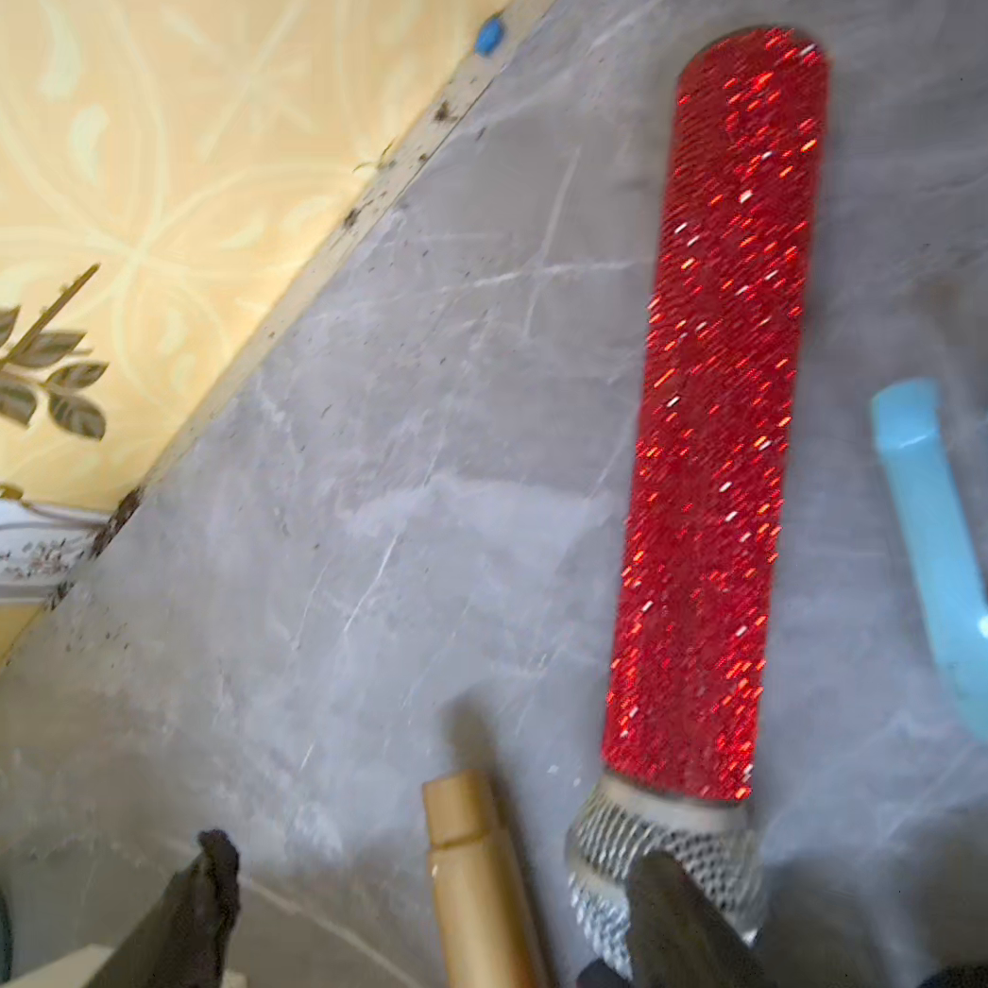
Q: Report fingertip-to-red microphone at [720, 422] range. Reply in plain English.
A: About 12.5 cm.
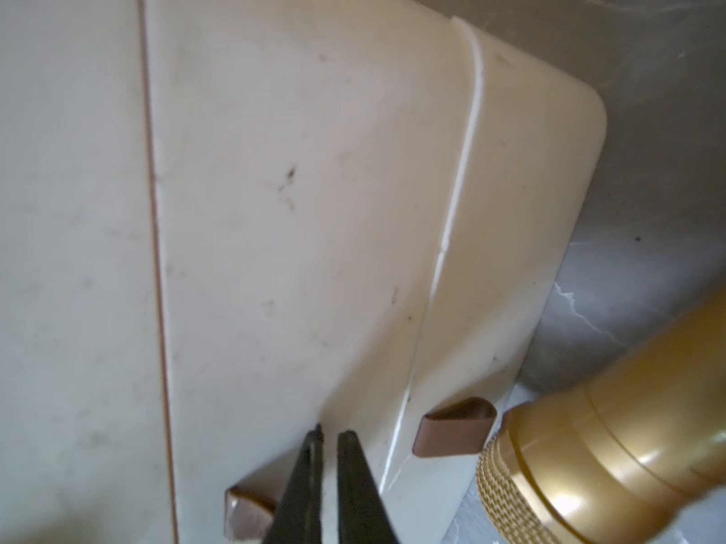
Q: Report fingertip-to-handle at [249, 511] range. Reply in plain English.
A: About 2.6 cm.
